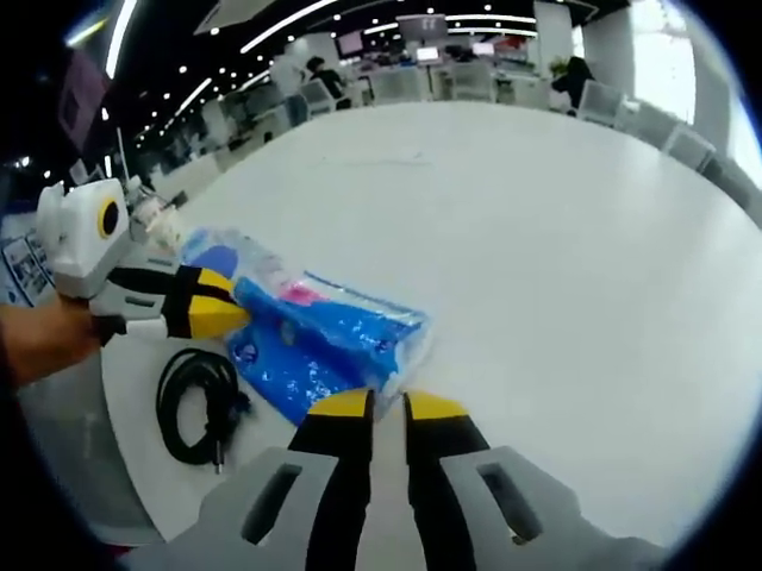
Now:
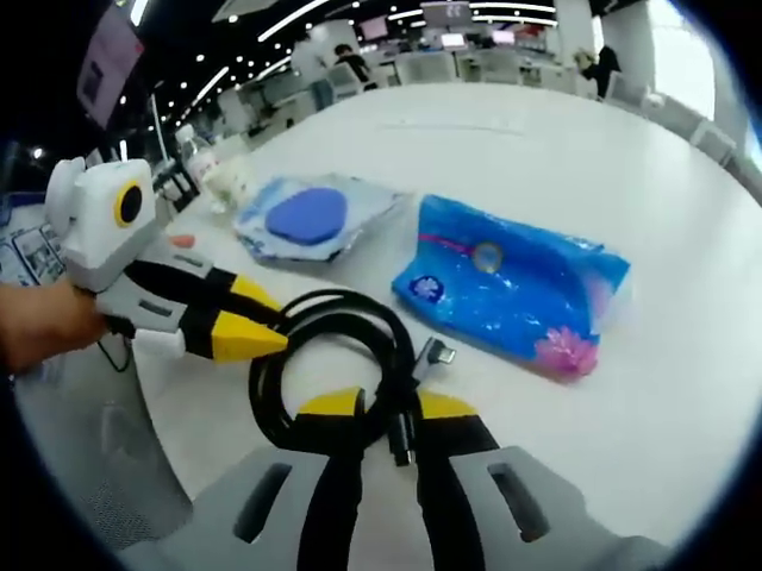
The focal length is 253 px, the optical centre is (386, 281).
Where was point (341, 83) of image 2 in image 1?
[314, 100]
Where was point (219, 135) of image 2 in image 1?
[195, 152]
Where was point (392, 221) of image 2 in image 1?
[259, 283]
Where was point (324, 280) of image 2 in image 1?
hidden
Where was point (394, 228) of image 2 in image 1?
hidden
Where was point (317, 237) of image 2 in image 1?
hidden
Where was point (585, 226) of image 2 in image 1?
[434, 287]
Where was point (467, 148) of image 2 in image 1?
[360, 192]
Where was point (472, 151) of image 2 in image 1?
[361, 196]
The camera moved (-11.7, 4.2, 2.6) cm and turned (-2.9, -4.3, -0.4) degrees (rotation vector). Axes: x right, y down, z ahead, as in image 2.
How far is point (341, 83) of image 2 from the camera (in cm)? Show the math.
In image 1: (314, 100)
Lens distortion: too large to triangulate
Depth ~ 224.3 cm
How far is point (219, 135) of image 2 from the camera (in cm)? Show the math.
In image 1: (195, 152)
Lens distortion: too large to triangulate
Depth ~ 177.3 cm
